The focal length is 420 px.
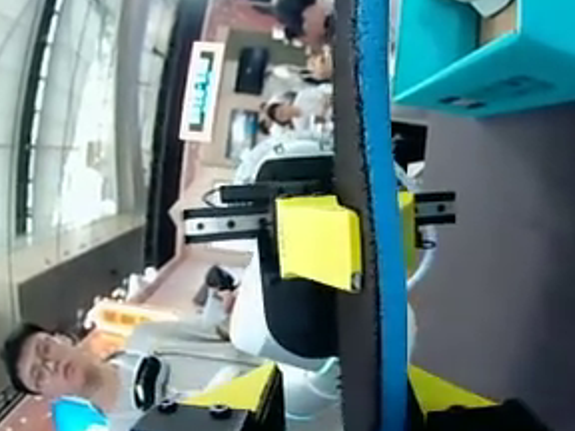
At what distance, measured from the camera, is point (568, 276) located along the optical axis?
348 mm

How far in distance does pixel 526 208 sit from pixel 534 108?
0.404 feet

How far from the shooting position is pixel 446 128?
72.4 cm

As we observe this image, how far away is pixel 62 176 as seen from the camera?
6.03 meters

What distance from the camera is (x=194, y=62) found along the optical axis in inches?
268.47

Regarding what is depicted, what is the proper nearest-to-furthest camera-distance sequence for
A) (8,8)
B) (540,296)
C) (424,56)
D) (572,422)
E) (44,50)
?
(572,422)
(540,296)
(424,56)
(8,8)
(44,50)

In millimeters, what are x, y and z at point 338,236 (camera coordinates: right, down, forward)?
(13, 5, 108)

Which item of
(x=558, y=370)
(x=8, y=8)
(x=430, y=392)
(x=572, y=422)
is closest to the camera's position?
(x=430, y=392)

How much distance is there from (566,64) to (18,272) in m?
6.43

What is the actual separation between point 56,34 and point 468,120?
6.74m

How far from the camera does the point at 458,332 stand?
0.59 metres

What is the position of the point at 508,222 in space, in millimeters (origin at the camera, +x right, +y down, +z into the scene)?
(280, 9, 484)

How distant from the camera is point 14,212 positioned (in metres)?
5.22

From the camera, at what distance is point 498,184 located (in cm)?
51.7

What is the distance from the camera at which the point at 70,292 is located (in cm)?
591.6

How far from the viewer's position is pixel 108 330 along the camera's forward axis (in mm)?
4903

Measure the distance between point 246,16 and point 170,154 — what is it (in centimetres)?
276.8

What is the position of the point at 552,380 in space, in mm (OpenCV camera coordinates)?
(265, 172, 344)

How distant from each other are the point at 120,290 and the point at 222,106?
358.7 cm

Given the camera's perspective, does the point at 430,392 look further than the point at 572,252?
No

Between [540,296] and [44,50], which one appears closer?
[540,296]

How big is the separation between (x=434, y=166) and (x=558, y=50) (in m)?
0.54

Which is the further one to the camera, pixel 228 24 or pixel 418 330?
pixel 228 24
